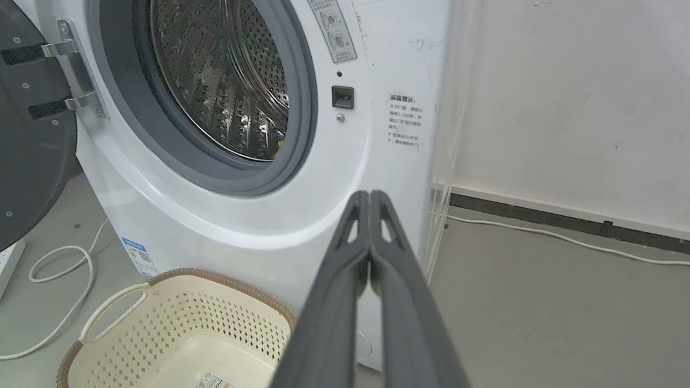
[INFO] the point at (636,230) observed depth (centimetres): 69.9
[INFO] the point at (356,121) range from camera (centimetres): 34.0
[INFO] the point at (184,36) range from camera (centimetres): 51.3
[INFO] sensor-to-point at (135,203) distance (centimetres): 58.3
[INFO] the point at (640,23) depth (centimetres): 54.5
